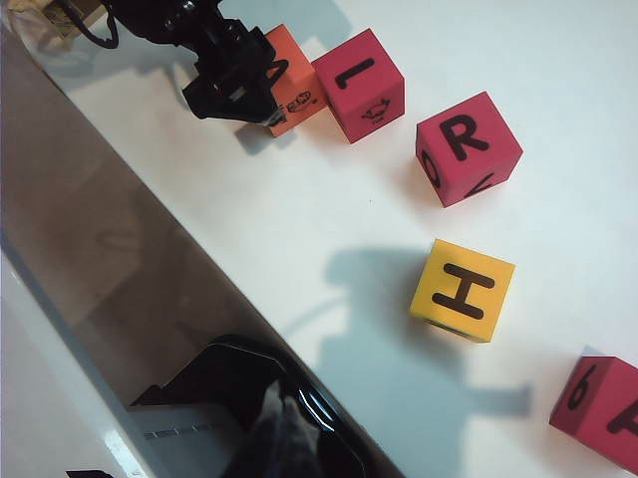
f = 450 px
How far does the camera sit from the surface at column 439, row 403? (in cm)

31

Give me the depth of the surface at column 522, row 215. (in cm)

33

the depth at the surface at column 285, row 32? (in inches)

14

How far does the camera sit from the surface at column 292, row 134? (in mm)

379

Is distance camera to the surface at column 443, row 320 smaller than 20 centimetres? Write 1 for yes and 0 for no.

0

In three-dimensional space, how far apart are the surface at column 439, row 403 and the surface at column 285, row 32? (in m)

0.29

